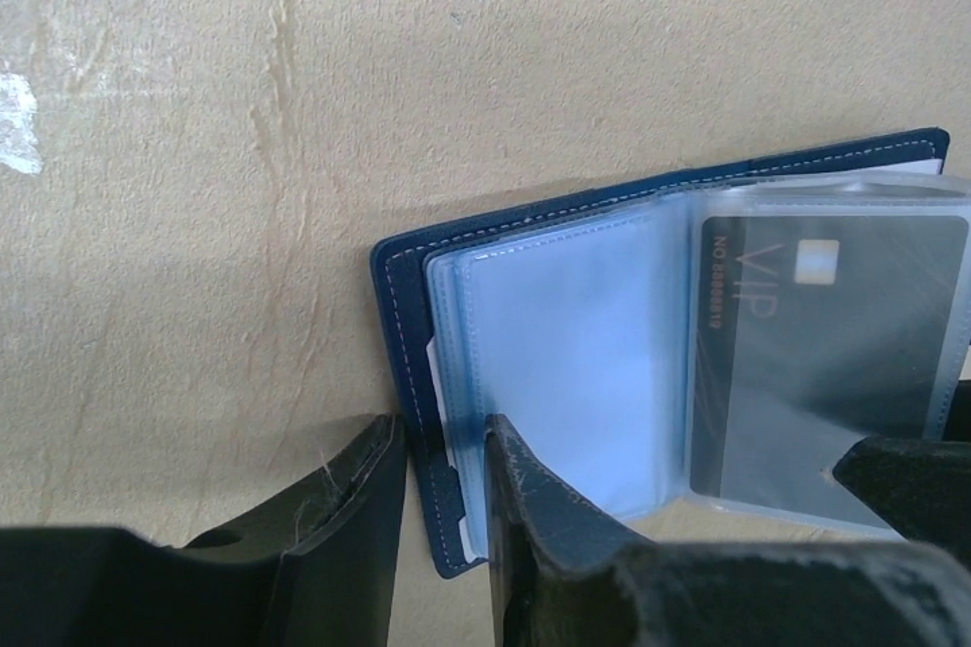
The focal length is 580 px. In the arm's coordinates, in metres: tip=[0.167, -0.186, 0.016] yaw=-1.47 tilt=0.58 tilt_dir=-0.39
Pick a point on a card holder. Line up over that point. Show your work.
Card holder: at (912, 148)
Going straight down, the gripper lands at: (443, 427)
Gap right in the picture ≈ 0.141 m
Gap up in the picture ≈ 0.068 m
Picture right, in the arm's axes = (cos(yaw), sin(yaw)) = (cos(-1.47), sin(-1.47)) = (0.101, -0.995)
Picture up, in the arm's axes = (-sin(yaw), cos(yaw)) = (0.995, 0.101)
Move = gap right · picture right + gap up · picture up = 0.141 · (0.101, -0.995) + 0.068 · (0.995, 0.101) = (0.082, -0.133) m
New position = tip + move = (0.167, -0.186) + (0.082, -0.133) = (0.249, -0.319) m
Length of the move = √(0.082² + (-0.133)²) = 0.156 m
Lined up to begin with (within 0.02 m)? 0.156 ≥ 0.02, so no
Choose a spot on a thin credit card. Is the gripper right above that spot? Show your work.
Thin credit card: at (824, 297)
Going straight down, the gripper lands at: (443, 427)
Gap right in the picture ≈ 0.091 m
Gap up in the picture ≈ 0.034 m
Picture right, in the arm's axes = (cos(yaw), sin(yaw)) = (cos(-1.47), sin(-1.47)) = (0.101, -0.995)
Picture up, in the arm's axes = (-sin(yaw), cos(yaw)) = (0.995, 0.101)
Move = gap right · picture right + gap up · picture up = 0.091 · (0.101, -0.995) + 0.034 · (0.995, 0.101) = (0.043, -0.087) m
New position = tip + move = (0.167, -0.186) + (0.043, -0.087) = (0.210, -0.273) m
Length of the move = √(0.043² + (-0.087)²) = 0.097 m
Lined up (within 0.02 m)? 0.097 ≥ 0.02, so no
